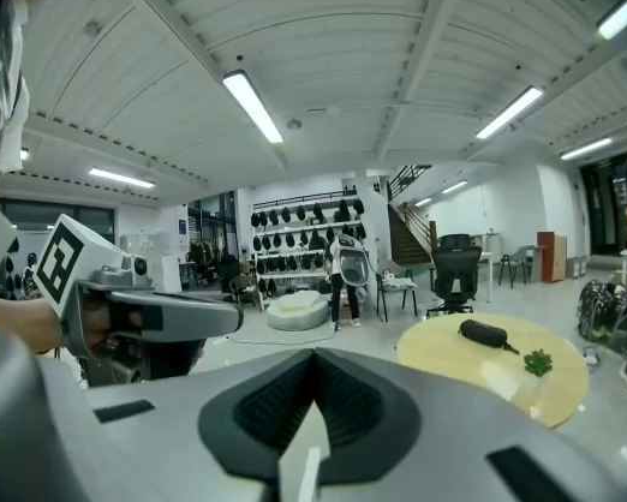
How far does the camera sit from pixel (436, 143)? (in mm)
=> 2849
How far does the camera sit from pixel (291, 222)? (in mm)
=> 3086
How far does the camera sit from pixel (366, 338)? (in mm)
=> 1883
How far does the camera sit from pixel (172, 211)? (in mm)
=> 4609
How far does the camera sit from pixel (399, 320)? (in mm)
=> 2195
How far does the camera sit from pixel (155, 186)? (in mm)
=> 3244
